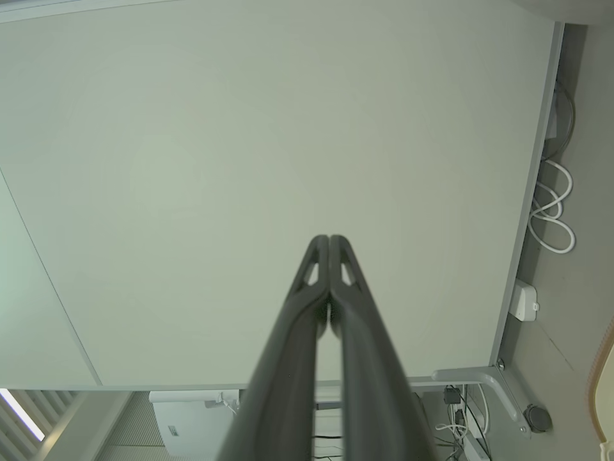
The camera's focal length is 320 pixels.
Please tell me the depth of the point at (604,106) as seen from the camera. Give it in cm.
Relative to the camera, the point at (604,106) sits at a depth of 50.3 cm.

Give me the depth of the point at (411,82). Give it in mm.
The camera is separated from the point at (411,82) by 567 mm.

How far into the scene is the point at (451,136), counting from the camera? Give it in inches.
The camera is separated from the point at (451,136) by 23.7 in.

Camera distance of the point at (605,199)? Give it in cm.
Measured from the camera, the point at (605,199) is 51.7 cm away.

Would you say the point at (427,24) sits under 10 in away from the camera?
no

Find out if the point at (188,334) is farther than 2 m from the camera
no

